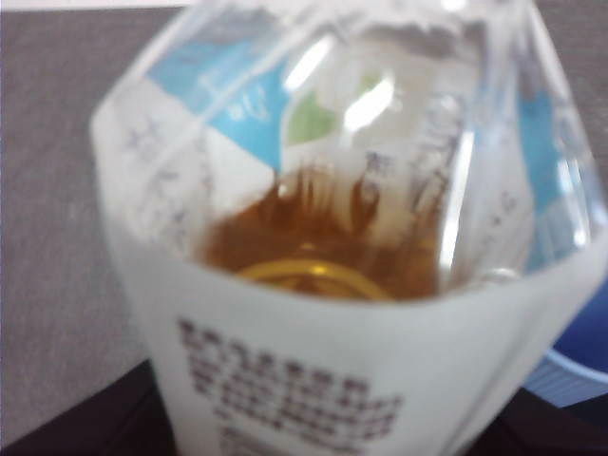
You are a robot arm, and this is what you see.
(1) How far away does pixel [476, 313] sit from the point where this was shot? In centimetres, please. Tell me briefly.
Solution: 9.6 cm from the camera.
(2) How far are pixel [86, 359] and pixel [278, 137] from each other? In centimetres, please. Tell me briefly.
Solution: Just about 18.6 cm.
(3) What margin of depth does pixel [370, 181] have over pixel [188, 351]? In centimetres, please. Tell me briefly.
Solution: Depth difference is 13.4 cm.
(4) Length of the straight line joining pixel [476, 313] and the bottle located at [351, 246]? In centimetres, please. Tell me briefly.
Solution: Roughly 12.4 cm.
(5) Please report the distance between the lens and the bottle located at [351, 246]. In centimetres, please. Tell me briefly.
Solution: The depth is 21.9 cm.
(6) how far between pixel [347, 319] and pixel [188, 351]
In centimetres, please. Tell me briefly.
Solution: Looks like 3.9 cm.
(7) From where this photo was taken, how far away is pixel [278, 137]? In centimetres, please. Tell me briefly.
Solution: It's roughly 24.0 cm from the lens.
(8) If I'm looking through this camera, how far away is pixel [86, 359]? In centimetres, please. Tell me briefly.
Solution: Estimated at 27.5 cm.
